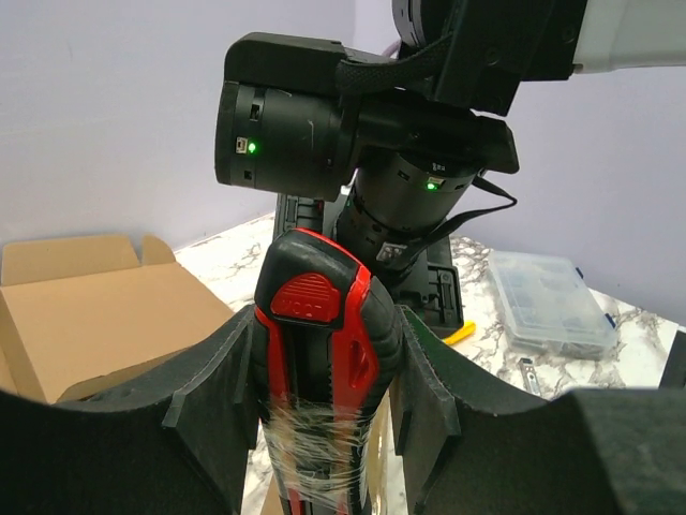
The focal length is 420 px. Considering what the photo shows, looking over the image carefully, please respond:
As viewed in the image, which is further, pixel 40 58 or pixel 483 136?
pixel 40 58

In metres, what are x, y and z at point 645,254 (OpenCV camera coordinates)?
(0.477, -0.012, 0.662)

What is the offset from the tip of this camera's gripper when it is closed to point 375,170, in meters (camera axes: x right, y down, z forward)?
(0.021, -0.064, 0.059)

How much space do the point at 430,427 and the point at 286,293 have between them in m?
0.046

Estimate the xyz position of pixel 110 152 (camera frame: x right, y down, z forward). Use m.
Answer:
(-0.345, -0.161, 0.610)

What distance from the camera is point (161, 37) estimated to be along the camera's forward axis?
0.598 meters

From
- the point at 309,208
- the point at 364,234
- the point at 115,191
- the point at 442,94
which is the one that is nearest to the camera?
the point at 442,94

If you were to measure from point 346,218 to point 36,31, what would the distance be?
0.509 meters

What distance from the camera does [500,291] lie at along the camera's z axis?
0.634 metres

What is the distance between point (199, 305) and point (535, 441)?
61.2 cm

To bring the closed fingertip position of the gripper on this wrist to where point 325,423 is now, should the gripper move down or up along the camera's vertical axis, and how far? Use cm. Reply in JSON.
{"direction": "down", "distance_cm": 3.1}

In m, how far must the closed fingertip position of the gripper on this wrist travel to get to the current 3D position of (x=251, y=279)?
0.554

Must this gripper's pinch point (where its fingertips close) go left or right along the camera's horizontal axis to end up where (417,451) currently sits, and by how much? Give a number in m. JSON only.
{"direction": "right", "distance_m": 0.022}

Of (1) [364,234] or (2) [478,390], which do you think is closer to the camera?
(2) [478,390]

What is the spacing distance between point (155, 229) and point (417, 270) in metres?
0.572

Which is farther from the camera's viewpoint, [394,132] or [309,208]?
[309,208]

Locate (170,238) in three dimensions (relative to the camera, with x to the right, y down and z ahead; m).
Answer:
(-0.310, -0.042, 0.740)

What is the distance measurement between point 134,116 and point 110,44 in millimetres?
96

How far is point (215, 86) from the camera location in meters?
0.690

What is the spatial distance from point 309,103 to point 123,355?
0.419m

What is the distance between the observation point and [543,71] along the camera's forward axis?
17.6 centimetres

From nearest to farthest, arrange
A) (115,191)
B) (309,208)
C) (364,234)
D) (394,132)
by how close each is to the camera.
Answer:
(394,132), (364,234), (309,208), (115,191)

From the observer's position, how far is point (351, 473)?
14.7cm

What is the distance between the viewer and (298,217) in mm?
297

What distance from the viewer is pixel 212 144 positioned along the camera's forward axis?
73.0 cm

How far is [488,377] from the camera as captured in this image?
0.084m

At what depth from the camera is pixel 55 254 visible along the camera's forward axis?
592 millimetres
